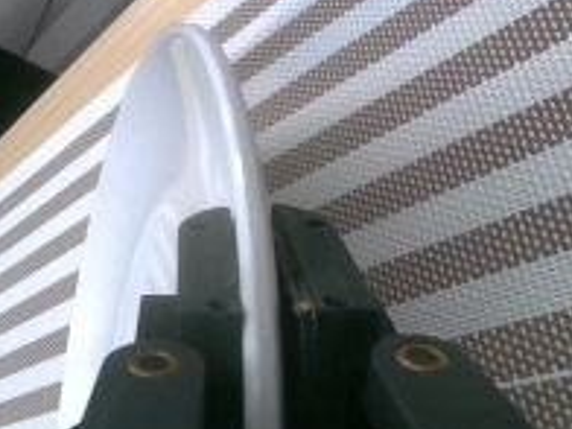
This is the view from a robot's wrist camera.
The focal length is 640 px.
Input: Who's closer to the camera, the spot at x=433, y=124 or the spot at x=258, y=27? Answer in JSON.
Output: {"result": "spot at x=433, y=124"}
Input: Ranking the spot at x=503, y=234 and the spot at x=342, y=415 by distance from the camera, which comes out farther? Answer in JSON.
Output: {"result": "spot at x=503, y=234"}
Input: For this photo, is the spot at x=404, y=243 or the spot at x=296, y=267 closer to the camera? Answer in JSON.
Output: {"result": "spot at x=296, y=267"}
